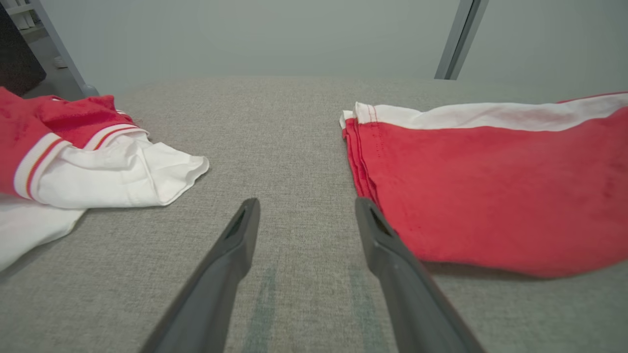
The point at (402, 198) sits 16.8 cm from the camera.
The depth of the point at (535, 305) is 12.3 cm.
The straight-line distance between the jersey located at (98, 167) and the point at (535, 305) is 29.3 cm.
